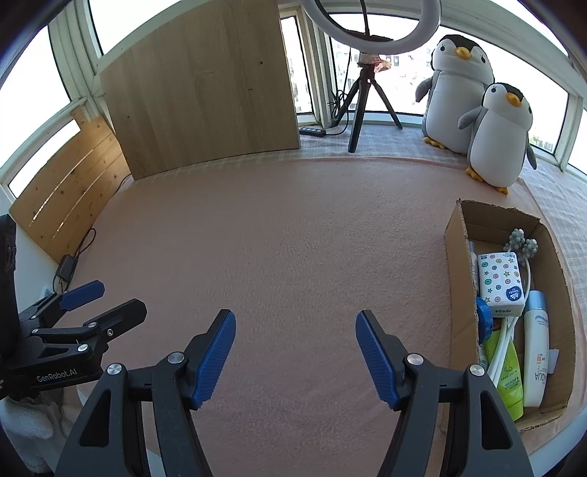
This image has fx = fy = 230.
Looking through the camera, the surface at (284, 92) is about 37.2 cm away.
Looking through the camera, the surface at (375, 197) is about 33.0 cm away.
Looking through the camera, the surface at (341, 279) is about 26.1 cm away.
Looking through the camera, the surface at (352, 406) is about 17.7 cm away.
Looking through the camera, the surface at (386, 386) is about 6.8 cm away.
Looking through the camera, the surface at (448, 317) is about 20.5 cm away.
